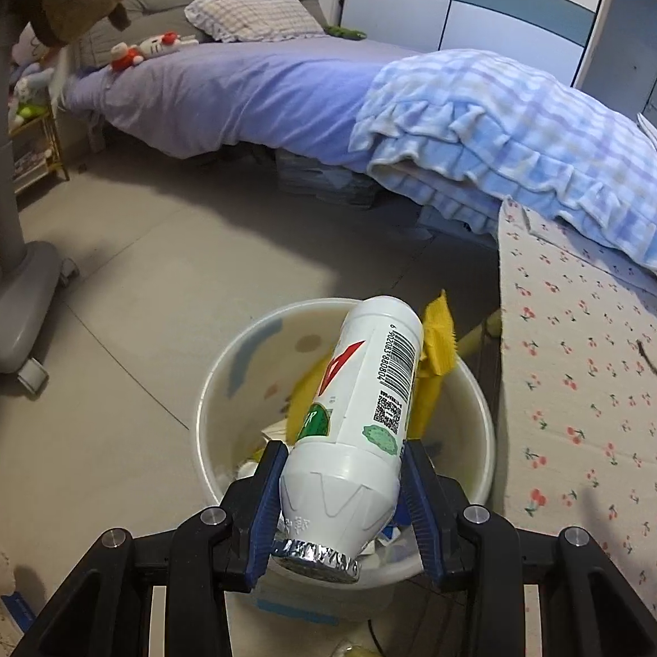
### Would lifting the yellow wrapper straight up in the picture leave it on the left side of the image?
Options: yes | no
no

### If the yellow wrapper and the white plastic bottle at (x=357, y=421) swapped places, would the yellow wrapper end up closer to the camera than it is now?
Options: no | yes
yes

### If a ripple spread out evenly in all directions from the camera, which object would it pass second, the yellow wrapper or the white plastic bottle at (x=357, y=421)?
Options: the yellow wrapper | the white plastic bottle
the yellow wrapper

